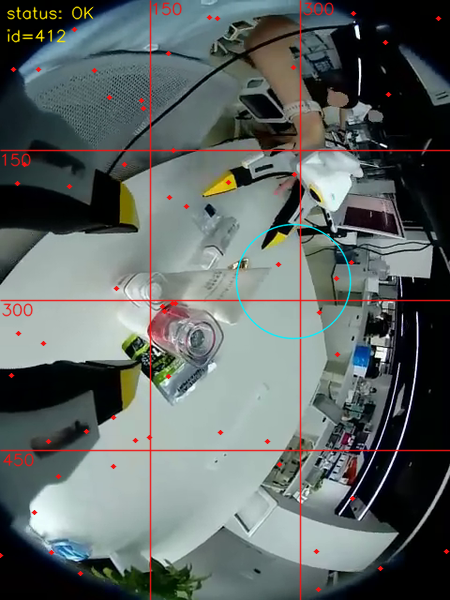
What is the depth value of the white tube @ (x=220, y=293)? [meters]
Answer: 0.161 metres, roughly.
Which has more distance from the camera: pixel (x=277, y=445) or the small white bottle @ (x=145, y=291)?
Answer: Pixel (x=277, y=445), I'd say.
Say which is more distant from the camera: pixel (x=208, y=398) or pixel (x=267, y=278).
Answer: Pixel (x=267, y=278) is more distant.
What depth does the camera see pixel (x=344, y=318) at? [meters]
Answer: The camera is 2.653 metres from pixel (x=344, y=318).
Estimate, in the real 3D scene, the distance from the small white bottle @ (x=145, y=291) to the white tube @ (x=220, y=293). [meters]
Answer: Roughly 0.063 metres.
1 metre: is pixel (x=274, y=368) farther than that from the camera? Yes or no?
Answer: no
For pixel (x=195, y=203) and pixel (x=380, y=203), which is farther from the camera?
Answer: Pixel (x=380, y=203) is more distant.
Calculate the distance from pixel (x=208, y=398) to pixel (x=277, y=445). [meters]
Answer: I get 0.600 metres.
